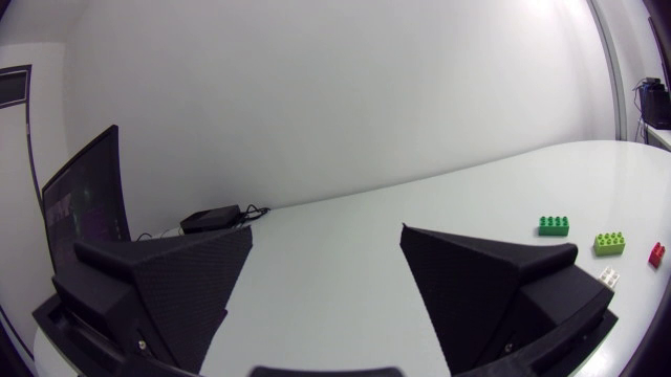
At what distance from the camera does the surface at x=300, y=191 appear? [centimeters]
83.9 centimeters

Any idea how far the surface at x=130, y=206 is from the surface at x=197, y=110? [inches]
31.7 inches

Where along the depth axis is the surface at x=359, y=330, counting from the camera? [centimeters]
25.2 centimeters

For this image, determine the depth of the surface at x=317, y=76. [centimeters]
72.7 centimeters

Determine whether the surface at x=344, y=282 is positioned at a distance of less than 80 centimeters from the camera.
yep

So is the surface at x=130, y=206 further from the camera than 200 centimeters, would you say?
nope

